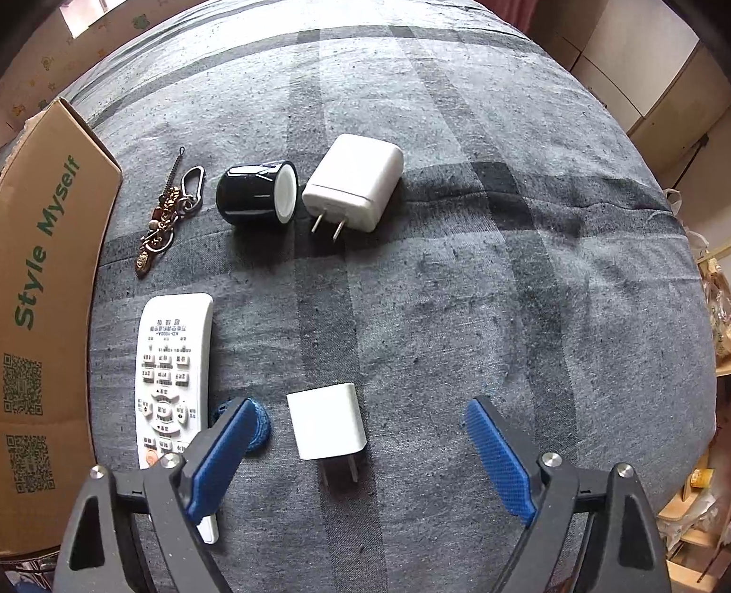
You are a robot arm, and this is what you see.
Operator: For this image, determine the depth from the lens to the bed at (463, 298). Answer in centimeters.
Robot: 14.1 cm
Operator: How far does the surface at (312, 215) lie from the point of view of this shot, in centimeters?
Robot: 15.7 cm
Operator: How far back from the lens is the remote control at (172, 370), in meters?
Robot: 0.118 m
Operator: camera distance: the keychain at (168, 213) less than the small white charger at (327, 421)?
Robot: no
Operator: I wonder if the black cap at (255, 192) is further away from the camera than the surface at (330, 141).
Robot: no
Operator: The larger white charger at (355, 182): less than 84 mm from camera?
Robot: no
